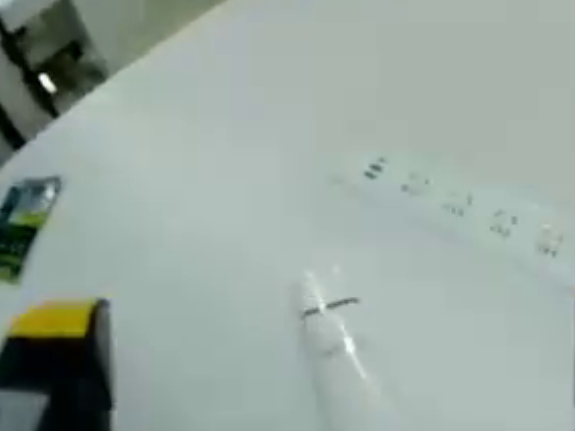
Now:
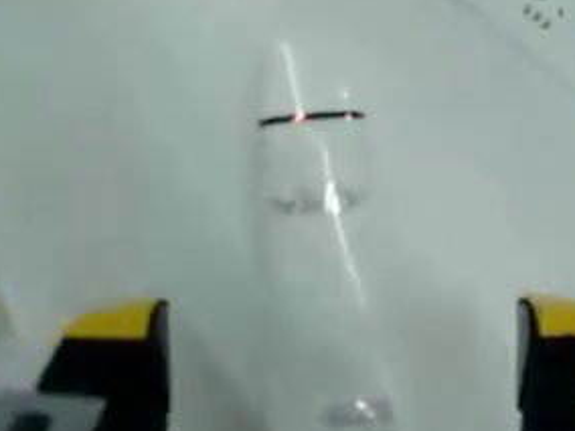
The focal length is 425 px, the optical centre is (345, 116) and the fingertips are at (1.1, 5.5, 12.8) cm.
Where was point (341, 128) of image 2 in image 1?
[347, 309]
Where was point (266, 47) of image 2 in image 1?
[291, 271]
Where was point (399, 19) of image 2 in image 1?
[368, 237]
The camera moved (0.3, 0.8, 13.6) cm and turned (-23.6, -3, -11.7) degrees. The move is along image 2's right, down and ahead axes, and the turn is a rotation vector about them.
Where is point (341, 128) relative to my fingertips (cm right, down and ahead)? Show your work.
Match in image 1: (347, 309)
Lens distortion: too large to triangulate
Depth by eye: about 18.0 cm
Right of the camera = (x - centre x) * depth / focal length = (341 - 345) * 18.0 / 425 = -0.2 cm
Down from the camera = (y - centre y) * depth / focal length = (128 - 116) * 18.0 / 425 = 0.5 cm
From the fingertips = (right, down, depth) - fingertips = (-0.2, 0.5, 18.0) - (1.1, 5.5, 12.8) = (-1.3, -5.0, 5.2) cm
Between the fingers? no
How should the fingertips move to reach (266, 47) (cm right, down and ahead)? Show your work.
Match in image 1: (291, 271)
Lens distortion: too large to triangulate
Depth by eye: about 20.1 cm
Right of the camera = (x - centre x) * depth / focal length = (266 - 345) * 20.1 / 425 = -3.7 cm
Down from the camera = (y - centre y) * depth / focal length = (47 - 116) * 20.1 / 425 = -3.3 cm
From the fingertips = (right, down, depth) - fingertips = (-3.7, -3.3, 20.1) - (1.1, 5.5, 12.8) = (-4.8, -8.8, 7.3) cm
Between the fingers? no
